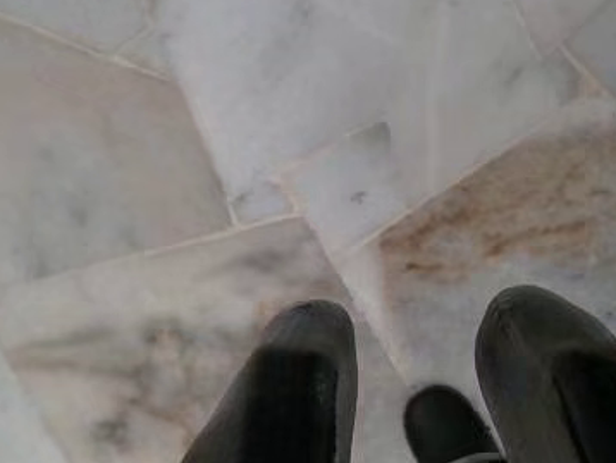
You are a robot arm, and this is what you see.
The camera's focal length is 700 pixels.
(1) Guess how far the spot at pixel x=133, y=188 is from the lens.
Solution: 71 centimetres
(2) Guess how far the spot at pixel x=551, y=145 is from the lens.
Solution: 65 centimetres
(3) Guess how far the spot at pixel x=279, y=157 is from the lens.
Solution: 69 centimetres
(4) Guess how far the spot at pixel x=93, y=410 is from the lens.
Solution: 70 centimetres
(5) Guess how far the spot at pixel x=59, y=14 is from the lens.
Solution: 73 centimetres
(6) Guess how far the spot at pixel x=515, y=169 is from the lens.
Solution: 65 centimetres
